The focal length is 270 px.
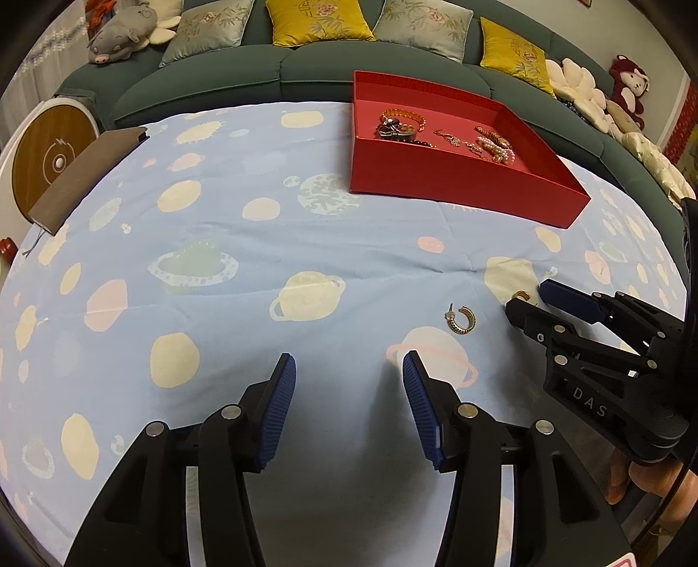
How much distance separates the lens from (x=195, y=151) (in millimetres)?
233

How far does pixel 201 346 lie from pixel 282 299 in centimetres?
5.4

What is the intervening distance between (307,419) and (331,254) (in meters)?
0.10

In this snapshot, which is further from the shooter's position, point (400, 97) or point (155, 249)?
point (400, 97)

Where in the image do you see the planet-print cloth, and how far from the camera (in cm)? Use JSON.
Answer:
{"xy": [218, 227], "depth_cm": 17.6}

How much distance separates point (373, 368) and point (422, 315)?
1.72 inches

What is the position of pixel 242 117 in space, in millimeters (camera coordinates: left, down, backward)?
(140, -227, -277)

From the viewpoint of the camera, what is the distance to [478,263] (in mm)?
177

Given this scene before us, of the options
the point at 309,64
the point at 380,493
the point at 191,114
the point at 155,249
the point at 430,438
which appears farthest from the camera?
the point at 309,64

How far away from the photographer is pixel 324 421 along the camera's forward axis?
0.12 meters

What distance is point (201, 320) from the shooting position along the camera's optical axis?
139 mm

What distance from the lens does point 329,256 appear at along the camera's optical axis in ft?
0.56

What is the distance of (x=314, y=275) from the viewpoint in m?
0.16

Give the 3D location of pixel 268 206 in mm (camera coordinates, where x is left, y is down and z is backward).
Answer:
(62, -65, -190)

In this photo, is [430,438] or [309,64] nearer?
[430,438]

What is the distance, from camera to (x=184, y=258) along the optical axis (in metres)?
0.16

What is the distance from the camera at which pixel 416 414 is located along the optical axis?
0.10 m

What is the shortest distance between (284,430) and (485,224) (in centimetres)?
20.8
